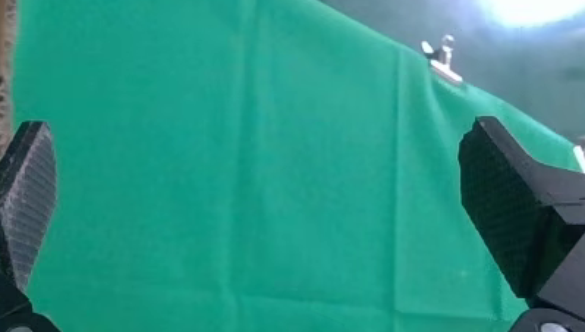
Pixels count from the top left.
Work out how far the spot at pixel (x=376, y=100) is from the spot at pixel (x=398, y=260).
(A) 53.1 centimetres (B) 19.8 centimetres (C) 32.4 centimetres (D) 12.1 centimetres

B

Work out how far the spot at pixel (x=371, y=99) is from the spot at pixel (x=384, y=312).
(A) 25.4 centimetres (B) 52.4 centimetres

A

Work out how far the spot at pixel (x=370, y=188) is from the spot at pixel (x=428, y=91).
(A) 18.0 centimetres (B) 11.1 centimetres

A

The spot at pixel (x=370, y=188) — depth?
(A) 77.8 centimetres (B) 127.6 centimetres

A

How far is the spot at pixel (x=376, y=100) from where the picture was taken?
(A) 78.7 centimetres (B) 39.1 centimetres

A

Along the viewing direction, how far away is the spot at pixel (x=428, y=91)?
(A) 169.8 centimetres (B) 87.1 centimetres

B

